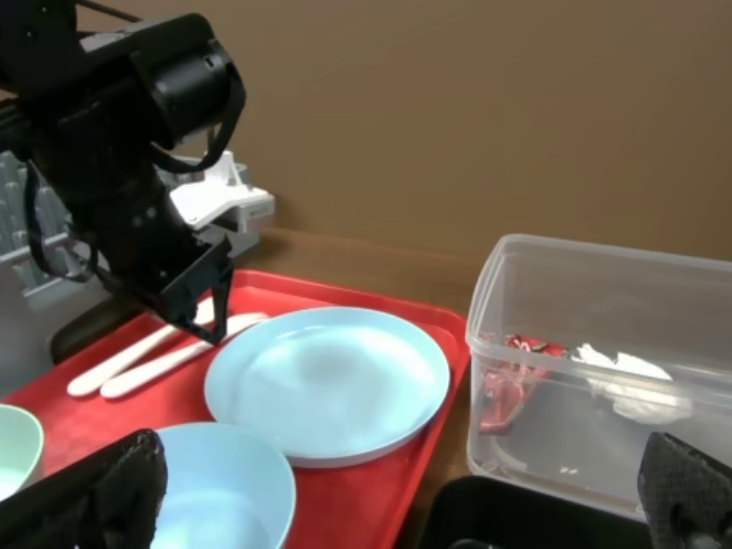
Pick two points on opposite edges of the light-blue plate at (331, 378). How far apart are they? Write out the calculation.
Actual span ≈ 18.0 cm
Edges: (205, 401), (448, 374)
Span in the image = sqrt((448 - 205)^2 + (401 - 374)^2) = 244 px
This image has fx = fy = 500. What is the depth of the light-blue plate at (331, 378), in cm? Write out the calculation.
Distance = focal length * actual span / span in the image = 500 * 18.0 / 244 = 36.9 cm
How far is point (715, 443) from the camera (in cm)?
25.4
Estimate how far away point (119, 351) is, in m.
0.422
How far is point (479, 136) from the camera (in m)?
0.573
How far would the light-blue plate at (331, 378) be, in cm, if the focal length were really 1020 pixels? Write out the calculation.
Distance = focal length * actual span / span in the image = 1020 * 18.0 / 244 = 75.2 cm
